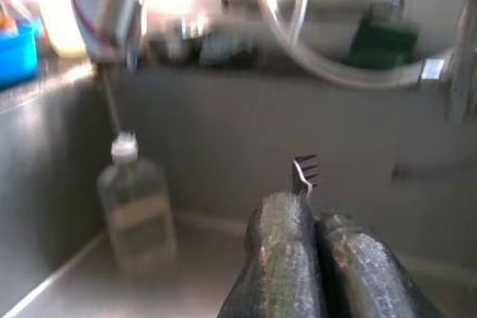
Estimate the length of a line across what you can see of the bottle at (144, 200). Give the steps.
Physical span ≈ 7.5 cm
Endpoints: (104, 210), (167, 195)
Apparent span = sqrt((167 - 104)^2 + (210 - 195)^2) = 65 px
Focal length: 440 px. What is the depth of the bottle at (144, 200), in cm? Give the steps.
Distance = focal length * physical span / apparent span = 440 * 7.5 / 65 = 50.8 cm
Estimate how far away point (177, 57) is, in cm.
52.3
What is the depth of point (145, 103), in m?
0.569
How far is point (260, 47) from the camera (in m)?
0.496
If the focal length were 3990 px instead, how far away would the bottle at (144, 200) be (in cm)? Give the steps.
Distance = focal length * physical span / apparent span = 3990 * 7.5 / 65 = 460.4 cm
